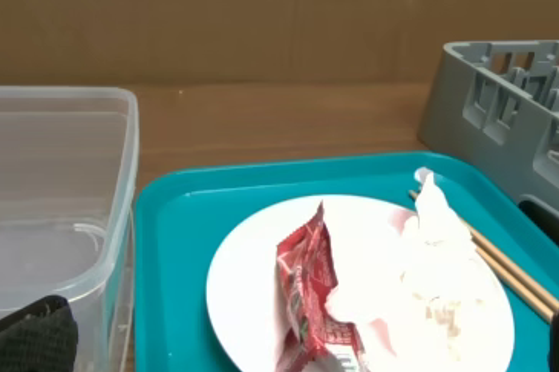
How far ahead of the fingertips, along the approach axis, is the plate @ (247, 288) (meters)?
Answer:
0.172 m.
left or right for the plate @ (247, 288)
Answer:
Left.
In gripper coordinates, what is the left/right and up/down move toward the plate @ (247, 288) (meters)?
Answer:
Left 0.042 m, down 0.145 m.
